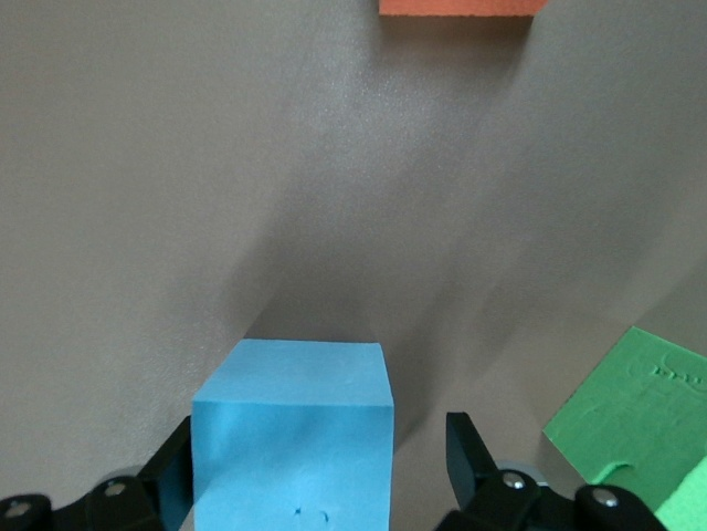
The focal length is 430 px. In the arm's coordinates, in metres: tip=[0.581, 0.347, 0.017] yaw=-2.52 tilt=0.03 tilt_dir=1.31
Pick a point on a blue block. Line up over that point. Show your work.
Blue block: pixel (293, 415)
Where the gripper would land: (327, 423)
Offset right in the image ≈ -0.007 m
Offset up in the image ≈ 0.023 m
Image right, in the arm's axes = (cos(yaw), sin(yaw)) = (cos(-2.52), sin(-2.52)) = (-0.813, -0.582)
Image up, in the arm's axes = (-sin(yaw), cos(yaw)) = (0.582, -0.813)
Move = offset right * image right + offset up * image up = -0.007 * (-0.813, -0.582) + 0.023 * (0.582, -0.813) = (0.019, -0.015) m
Target = tip + move = (0.581, 0.347) + (0.019, -0.015) = (0.600, 0.332) m
Length of the move = sqrt(0.019^2 + (-0.015)^2) = 0.024 m
Already lined up (within 0.02 m)? 0.024 >= 0.02, so no
